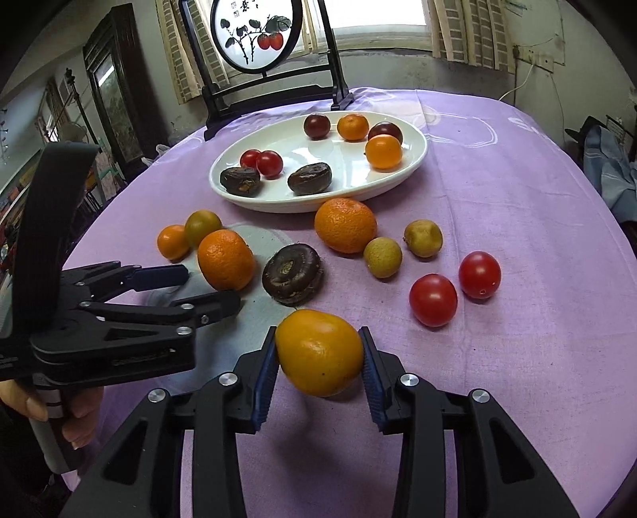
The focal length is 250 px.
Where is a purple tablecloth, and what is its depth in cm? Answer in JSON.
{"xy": [517, 358], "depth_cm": 10.1}
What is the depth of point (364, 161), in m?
0.26
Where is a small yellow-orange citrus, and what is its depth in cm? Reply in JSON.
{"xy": [318, 352], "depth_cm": 9.3}
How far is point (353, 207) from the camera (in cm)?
16.4
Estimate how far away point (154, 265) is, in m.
0.22
